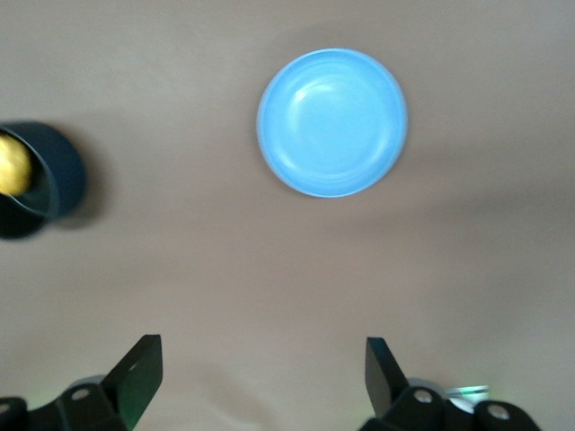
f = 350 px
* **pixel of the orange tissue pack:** Not in this picture.
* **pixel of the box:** No box in view.
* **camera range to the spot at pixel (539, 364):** 59.5 centimetres.
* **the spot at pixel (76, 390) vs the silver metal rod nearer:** No silver metal rod visible.
